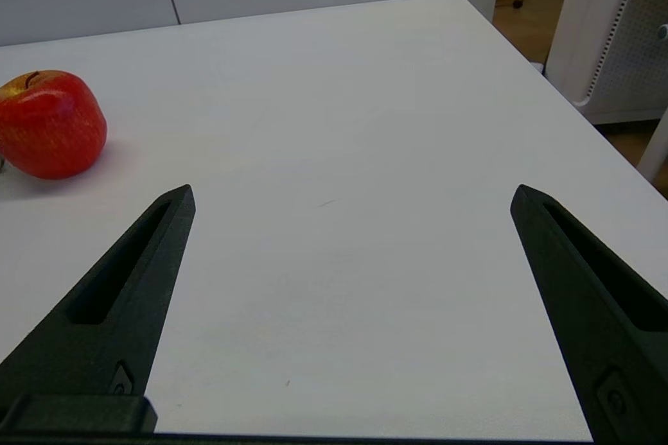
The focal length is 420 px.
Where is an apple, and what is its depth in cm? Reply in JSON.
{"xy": [39, 115], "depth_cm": 32.0}
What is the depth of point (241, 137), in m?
0.394
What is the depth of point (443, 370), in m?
0.231
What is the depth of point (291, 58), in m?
0.498
